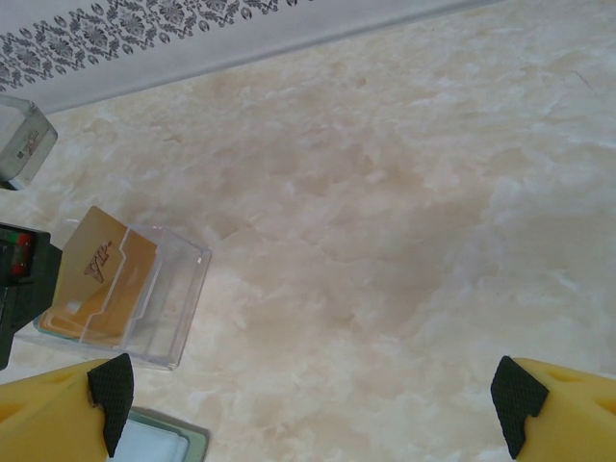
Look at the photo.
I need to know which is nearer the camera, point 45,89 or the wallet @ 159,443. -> wallet @ 159,443
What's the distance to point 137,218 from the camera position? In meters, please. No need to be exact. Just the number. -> 0.40
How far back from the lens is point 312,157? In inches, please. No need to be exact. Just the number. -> 14
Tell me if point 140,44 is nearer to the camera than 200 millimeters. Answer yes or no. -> No
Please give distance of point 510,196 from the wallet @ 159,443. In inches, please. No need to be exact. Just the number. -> 12
